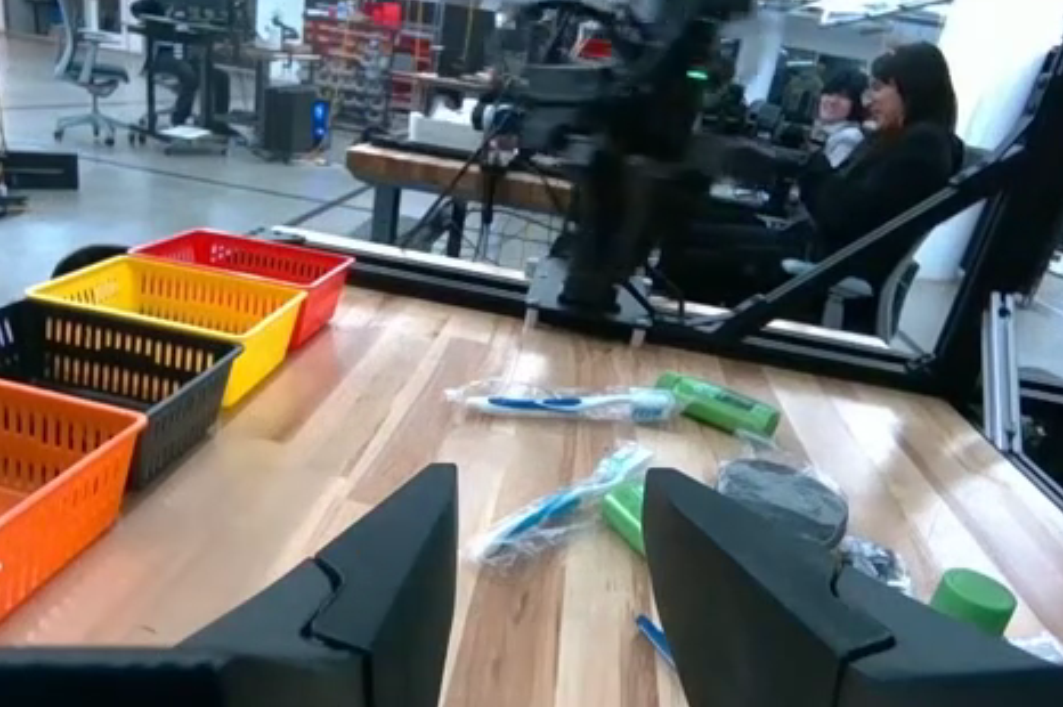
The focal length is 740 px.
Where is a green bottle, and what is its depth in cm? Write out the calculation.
Pixel: (719, 407)
Edges: (658, 385), (776, 428)
Apparent size = √((776 - 658)² + (428 - 385)²) = 126 px
Actual size ≈ 9.7 cm
Depth = focal length · actual size / apparent size = 740 · 9.7 / 126 = 57.0 cm
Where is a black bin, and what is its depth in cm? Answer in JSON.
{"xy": [110, 361], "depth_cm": 46.9}
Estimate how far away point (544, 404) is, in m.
0.553
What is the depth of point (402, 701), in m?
0.070
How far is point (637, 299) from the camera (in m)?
0.776
